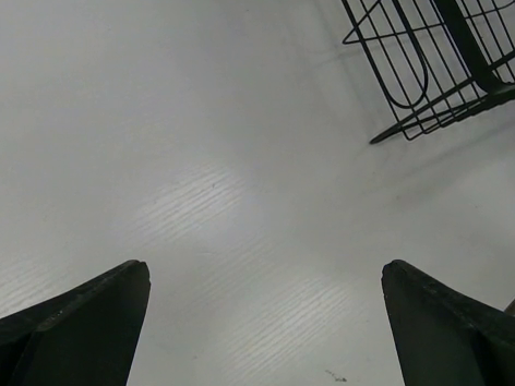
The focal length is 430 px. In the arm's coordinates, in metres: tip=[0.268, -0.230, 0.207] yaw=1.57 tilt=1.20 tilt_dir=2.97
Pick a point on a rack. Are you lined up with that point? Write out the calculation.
Rack: at (426, 57)
Where the gripper would land if lowered straight down: (174, 305)
Error right in the image ≈ 0.270 m
Error up in the image ≈ 0.288 m
Image right, in the arm's axes = (cos(yaw), sin(yaw)) = (cos(1.57), sin(1.57)) = (0.001, 1.000)
Image up, in the arm's axes = (-sin(yaw), cos(yaw)) = (-1.000, 0.001)
Move = error right × image right + error up × image up = 0.270 × (0.001, 1.000) + 0.288 × (-1.000, 0.001) = (-0.288, 0.270) m
New position = tip + move = (0.268, -0.230) + (-0.288, 0.270) = (-0.020, 0.040) m
Distance to move = √((-0.288)² + 0.270²) = 0.395 m
Lined up (within 0.02 m)? 0.395 ≥ 0.02, so no
